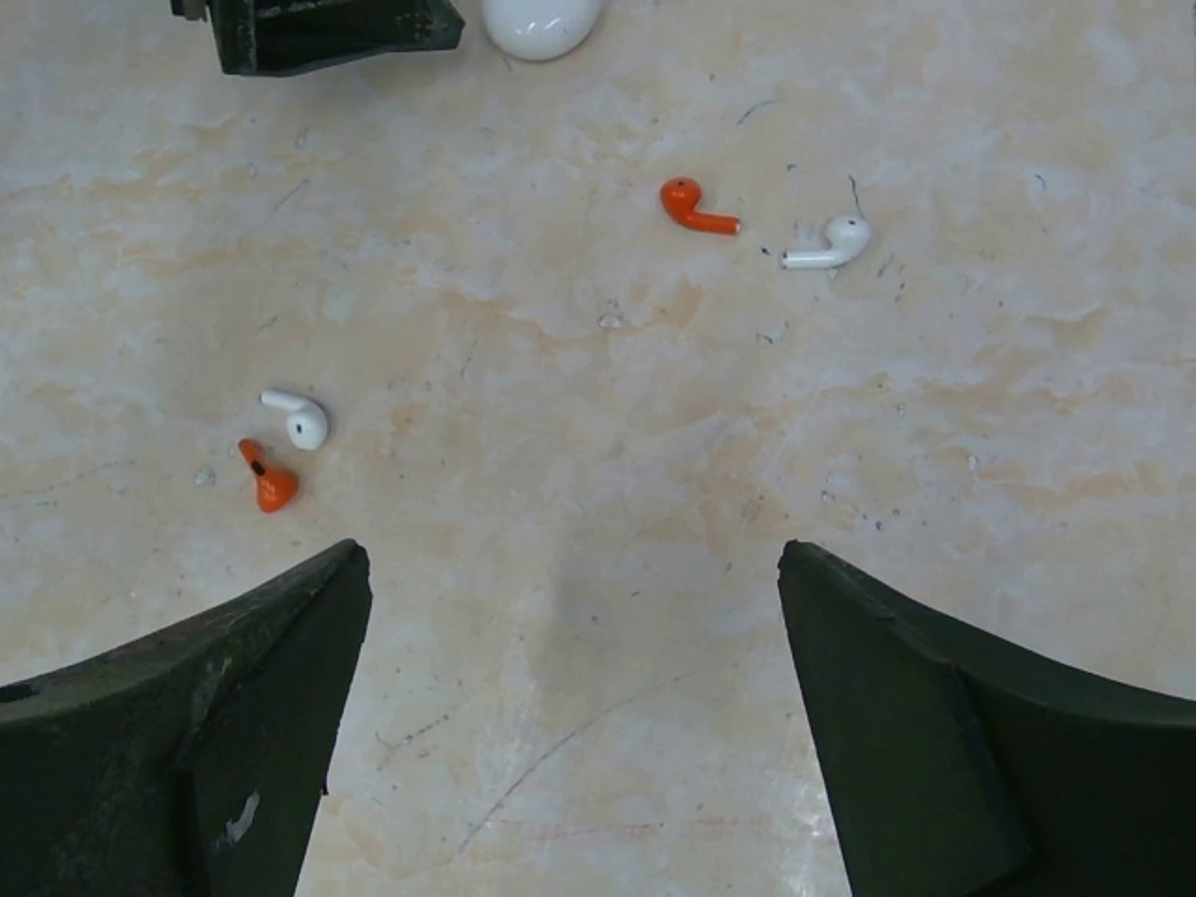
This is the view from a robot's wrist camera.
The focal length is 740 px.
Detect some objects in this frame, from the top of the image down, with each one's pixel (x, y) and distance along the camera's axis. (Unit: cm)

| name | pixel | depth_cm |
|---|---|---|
| orange earbud | [681, 197] | 27.2 |
| white earbud | [849, 236] | 26.2 |
| white earbud | [307, 425] | 27.4 |
| orange earbud | [275, 486] | 27.1 |

